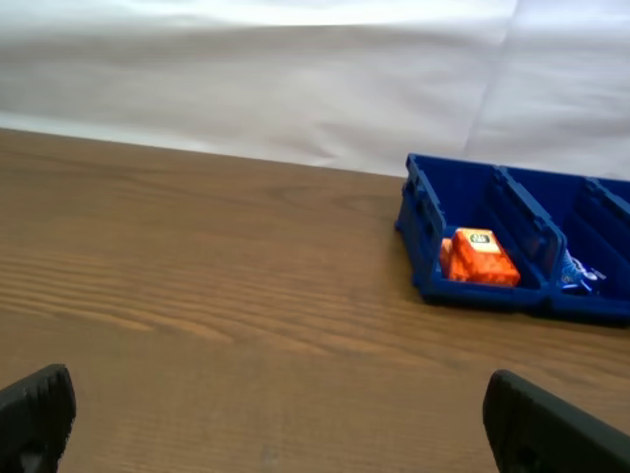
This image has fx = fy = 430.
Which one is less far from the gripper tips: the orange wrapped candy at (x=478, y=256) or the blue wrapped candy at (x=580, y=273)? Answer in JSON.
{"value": "orange wrapped candy"}
